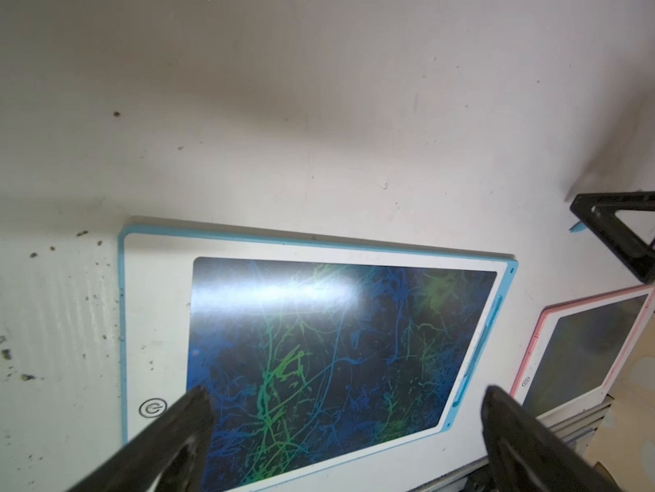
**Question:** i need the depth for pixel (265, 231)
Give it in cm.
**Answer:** 15.3cm

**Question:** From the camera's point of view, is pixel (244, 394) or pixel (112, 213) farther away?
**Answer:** Pixel (244, 394)

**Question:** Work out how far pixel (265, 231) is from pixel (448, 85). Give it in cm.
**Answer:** 13.6cm

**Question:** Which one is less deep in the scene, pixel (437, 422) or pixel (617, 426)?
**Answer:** Pixel (437, 422)

